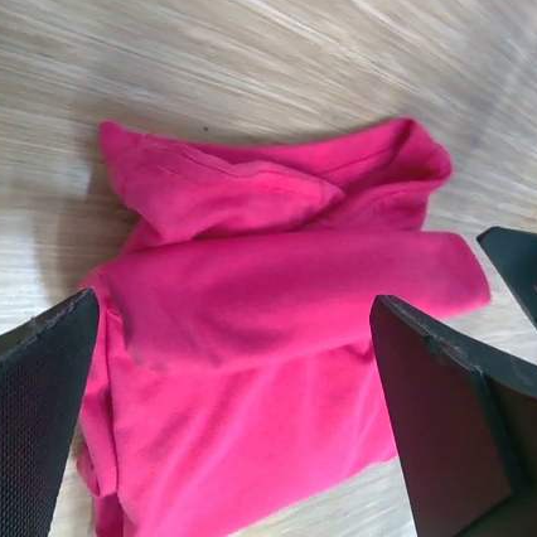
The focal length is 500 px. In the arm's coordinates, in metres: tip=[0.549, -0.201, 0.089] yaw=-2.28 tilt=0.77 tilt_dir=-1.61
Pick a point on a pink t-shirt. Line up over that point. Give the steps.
Pink t-shirt: at (236, 404)
Going straight down, the gripper lands at: (184, 260)
Offset right in the picture ≈ 0.027 m
Offset up in the picture ≈ -0.085 m
Picture right, in the arm's axes = (cos(yaw), sin(yaw)) = (cos(-2.28), sin(-2.28)) = (-0.651, -0.759)
Picture up, in the arm's axes = (-sin(yaw), cos(yaw)) = (0.759, -0.651)
Move = offset right × picture right + offset up × picture up = 0.027 × (-0.651, -0.759) + (-0.085) × (0.759, -0.651) = (-0.082, 0.035) m
Target = tip + move = (0.549, -0.201) + (-0.082, 0.035) = (0.467, -0.166) m
Distance to move = √((-0.082)² + 0.035²) = 0.089 m
Already lined up (within 0.02 m)? 0.089 ≥ 0.02, so no
